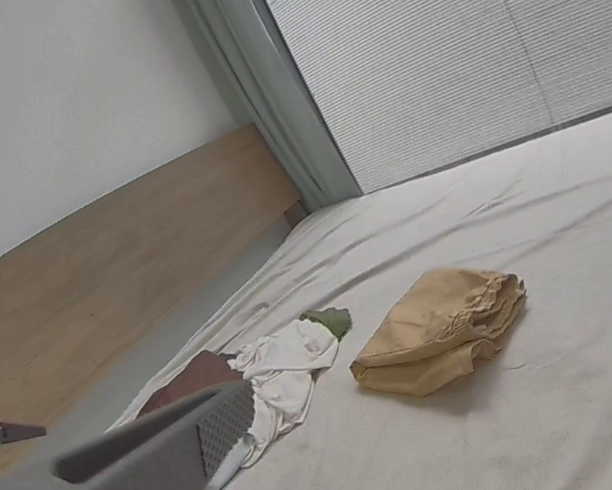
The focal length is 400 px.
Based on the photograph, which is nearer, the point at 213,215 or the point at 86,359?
the point at 86,359

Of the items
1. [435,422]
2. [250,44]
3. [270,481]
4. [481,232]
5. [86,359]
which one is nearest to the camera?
[435,422]

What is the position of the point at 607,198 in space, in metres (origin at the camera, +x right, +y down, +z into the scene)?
(0.569, -0.076, 0.618)

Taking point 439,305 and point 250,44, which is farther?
point 250,44

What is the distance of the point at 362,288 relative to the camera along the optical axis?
3.045 feet

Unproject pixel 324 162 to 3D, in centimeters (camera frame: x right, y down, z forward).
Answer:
(7.1, -33.8, 165.8)

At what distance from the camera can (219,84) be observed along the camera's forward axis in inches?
66.64

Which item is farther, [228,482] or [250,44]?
[250,44]

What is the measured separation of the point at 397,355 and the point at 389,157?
46.49 inches

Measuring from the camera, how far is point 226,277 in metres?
1.492

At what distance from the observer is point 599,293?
465 millimetres

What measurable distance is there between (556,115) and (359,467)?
1.284 meters

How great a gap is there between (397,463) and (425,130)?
1275 mm

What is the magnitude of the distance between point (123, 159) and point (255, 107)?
1.870 feet

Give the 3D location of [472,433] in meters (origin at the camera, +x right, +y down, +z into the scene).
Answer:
(0.184, 0.232, 0.436)

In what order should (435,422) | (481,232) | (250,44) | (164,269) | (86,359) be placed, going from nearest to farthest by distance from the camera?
(435,422) → (481,232) → (86,359) → (164,269) → (250,44)

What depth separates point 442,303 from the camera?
2.126 feet

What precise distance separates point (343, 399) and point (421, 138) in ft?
3.766

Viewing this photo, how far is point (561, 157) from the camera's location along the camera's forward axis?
89.8 centimetres

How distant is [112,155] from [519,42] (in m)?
1.431

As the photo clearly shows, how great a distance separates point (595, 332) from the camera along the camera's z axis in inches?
16.51

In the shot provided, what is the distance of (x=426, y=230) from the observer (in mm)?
998

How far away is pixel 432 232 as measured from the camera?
0.960m
